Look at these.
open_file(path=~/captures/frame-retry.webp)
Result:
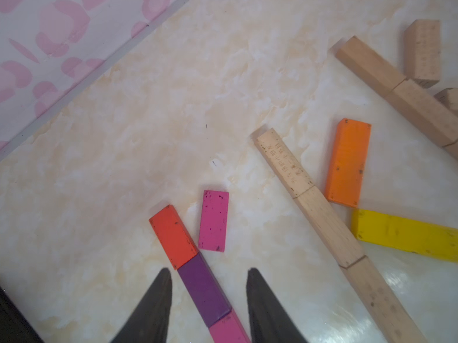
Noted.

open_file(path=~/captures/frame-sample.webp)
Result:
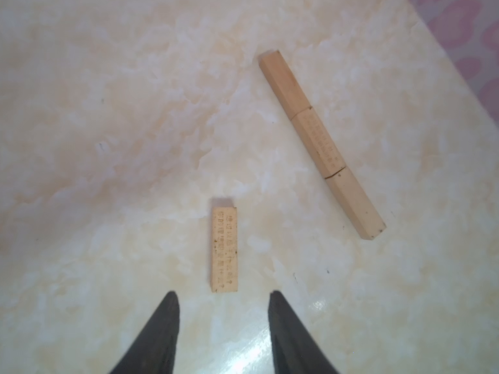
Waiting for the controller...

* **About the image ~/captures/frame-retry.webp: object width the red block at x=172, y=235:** 3.2 centimeters
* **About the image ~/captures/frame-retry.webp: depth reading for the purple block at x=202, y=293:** 20.5 centimeters
